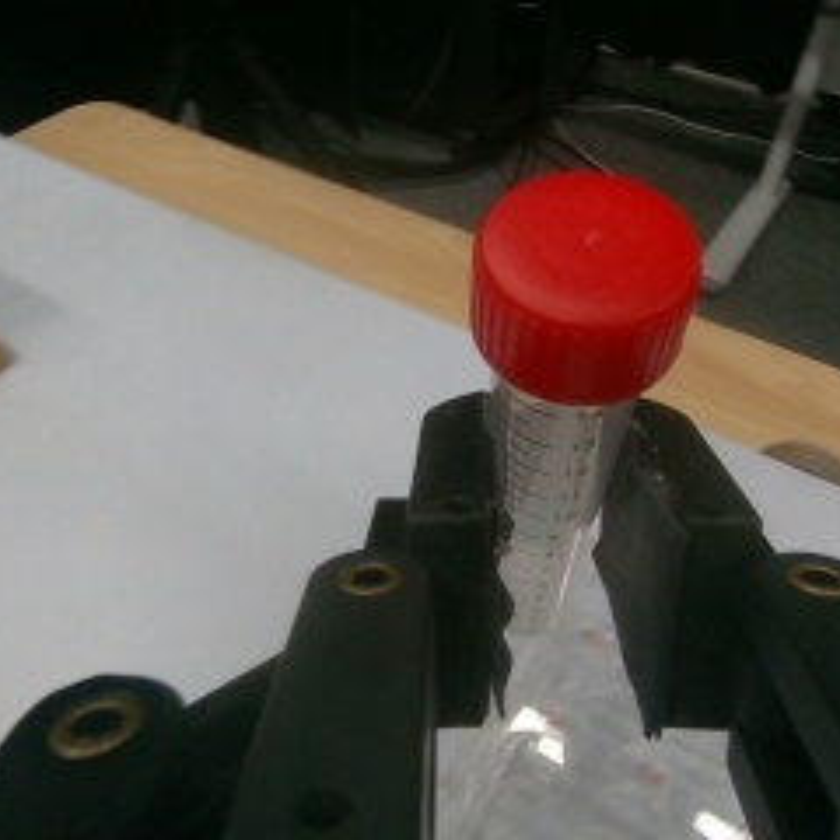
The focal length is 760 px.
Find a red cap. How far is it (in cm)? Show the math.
Pixel: (586, 271)
Edges: (586, 173), (586, 404)
Apparent span = 404 − 173 = 231 px
Physical span ≈ 1.8 cm
Depth = focal length × physical span ÷ apparent span = 760 × 1.8 ÷ 231 = 5.9 cm
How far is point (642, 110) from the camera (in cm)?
182.7
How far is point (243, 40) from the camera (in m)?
1.399
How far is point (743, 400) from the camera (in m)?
0.377
